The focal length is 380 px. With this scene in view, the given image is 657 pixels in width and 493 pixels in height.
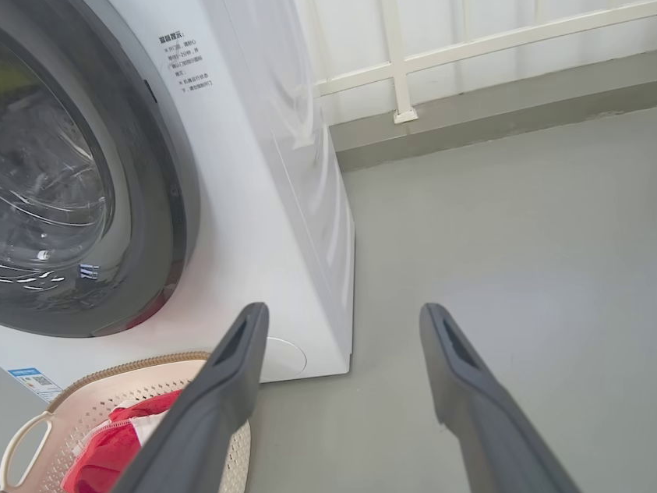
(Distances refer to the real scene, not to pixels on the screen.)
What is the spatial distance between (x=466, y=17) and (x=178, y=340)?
1037mm

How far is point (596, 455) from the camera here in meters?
0.39

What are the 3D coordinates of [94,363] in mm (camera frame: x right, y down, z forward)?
(-356, 179, 571)

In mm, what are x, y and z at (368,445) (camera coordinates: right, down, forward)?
(50, 251, 472)

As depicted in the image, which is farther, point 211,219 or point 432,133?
point 432,133

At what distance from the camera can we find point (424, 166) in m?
1.04

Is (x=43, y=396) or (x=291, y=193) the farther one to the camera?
(x=43, y=396)

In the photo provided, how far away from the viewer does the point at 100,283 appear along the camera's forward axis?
43.4 cm

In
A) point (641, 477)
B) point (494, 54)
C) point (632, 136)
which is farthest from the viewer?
point (494, 54)

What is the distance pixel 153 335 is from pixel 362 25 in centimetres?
93.0

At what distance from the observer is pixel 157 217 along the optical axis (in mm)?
362

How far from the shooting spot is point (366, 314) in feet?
2.14

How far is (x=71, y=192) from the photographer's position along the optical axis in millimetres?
431

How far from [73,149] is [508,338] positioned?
59.5 centimetres

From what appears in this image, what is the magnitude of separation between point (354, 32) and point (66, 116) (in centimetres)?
86.0

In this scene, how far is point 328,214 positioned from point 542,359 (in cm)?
35.9

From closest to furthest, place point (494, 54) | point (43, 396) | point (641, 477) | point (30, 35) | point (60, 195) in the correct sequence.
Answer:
point (30, 35) → point (641, 477) → point (60, 195) → point (43, 396) → point (494, 54)

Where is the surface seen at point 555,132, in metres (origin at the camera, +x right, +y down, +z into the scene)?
(0.600, -0.302, 0.993)

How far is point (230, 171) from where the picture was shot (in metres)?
0.37

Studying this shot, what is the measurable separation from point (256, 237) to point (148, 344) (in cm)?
26.2

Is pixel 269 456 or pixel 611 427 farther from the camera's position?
pixel 269 456

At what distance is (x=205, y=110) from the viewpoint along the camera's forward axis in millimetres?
334

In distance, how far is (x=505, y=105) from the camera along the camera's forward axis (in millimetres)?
1024
